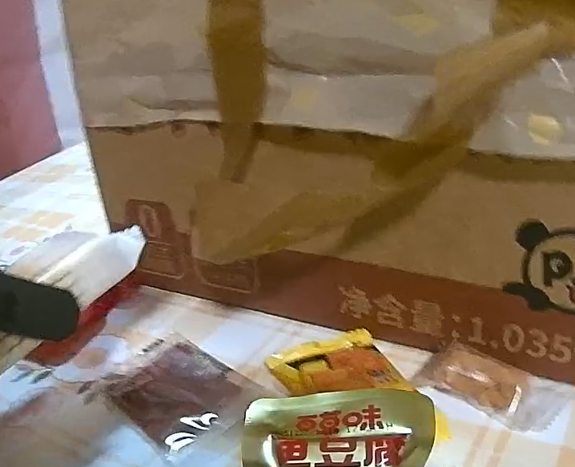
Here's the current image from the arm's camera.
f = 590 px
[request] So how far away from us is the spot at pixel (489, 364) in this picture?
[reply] The spot at pixel (489, 364) sits about 20.3 centimetres away.
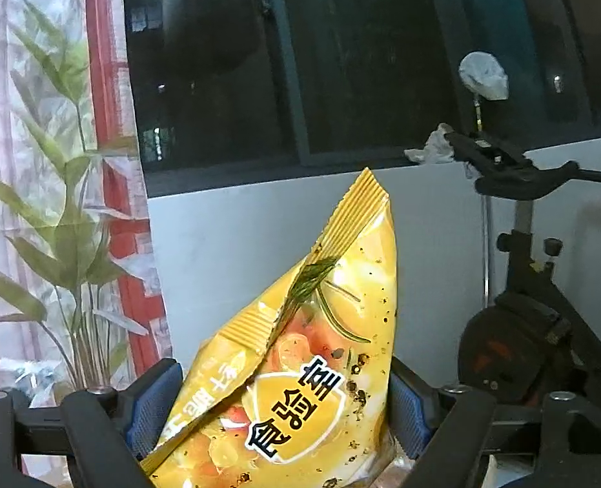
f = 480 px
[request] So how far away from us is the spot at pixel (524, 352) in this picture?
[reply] The spot at pixel (524, 352) sits about 118.2 centimetres away.
